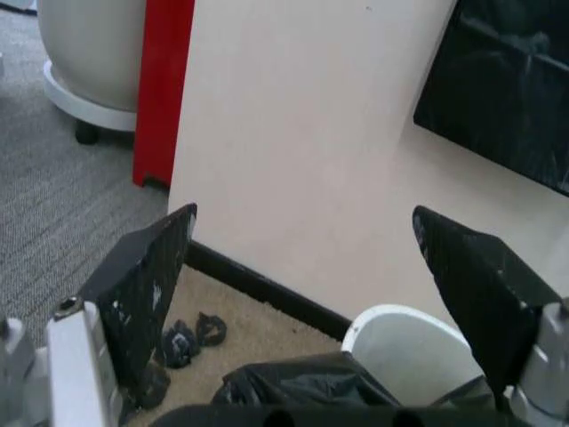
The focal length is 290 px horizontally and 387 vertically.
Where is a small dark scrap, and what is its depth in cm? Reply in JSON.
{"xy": [210, 326], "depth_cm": 57.5}
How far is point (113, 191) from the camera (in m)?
0.746
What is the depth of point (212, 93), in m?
0.536
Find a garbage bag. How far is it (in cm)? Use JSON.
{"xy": [331, 378], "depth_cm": 23.5}
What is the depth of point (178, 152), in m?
0.585
